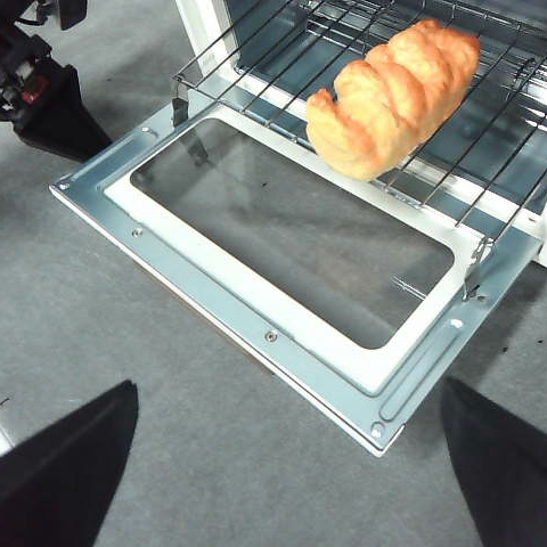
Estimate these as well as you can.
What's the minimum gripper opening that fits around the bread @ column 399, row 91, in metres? Approx. 0.057 metres
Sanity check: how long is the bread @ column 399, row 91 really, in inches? Approx. 4.0 inches
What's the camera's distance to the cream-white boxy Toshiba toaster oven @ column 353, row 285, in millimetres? Approx. 359 millimetres
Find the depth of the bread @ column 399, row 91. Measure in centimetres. Approx. 26.8 centimetres
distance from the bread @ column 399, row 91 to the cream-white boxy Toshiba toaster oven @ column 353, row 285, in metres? Approx. 0.138 metres
